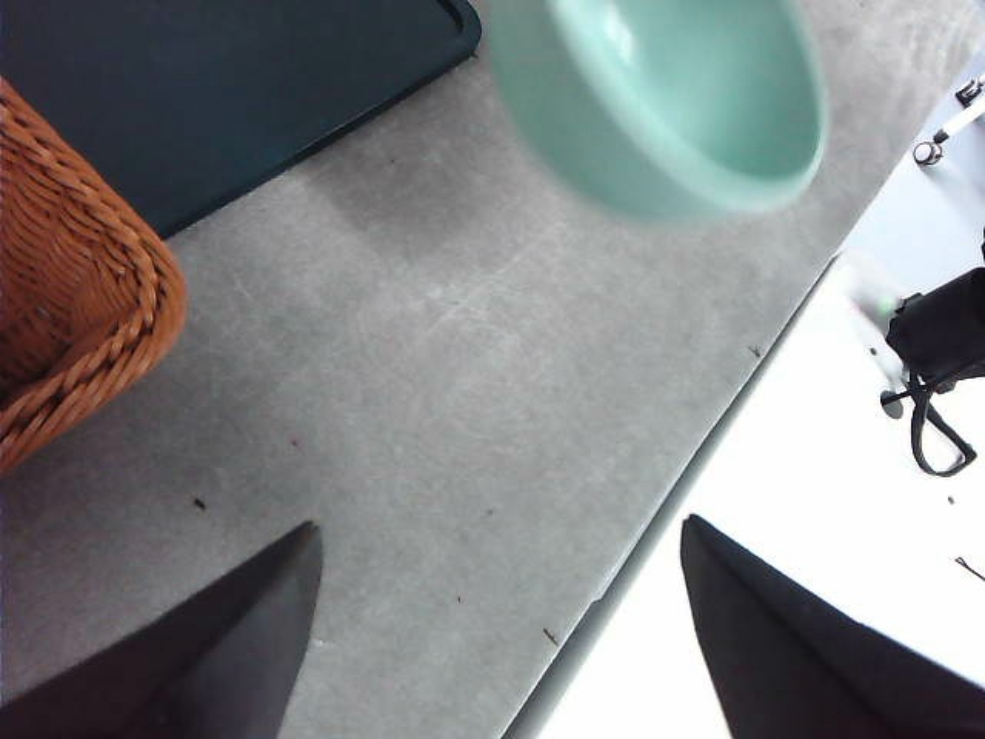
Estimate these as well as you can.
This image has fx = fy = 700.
Q1. how far to the basket at (94,296) from gripper tips in each direction
Measure in cm.
A1. left by 14.5 / up by 0.9 / forward by 13.6

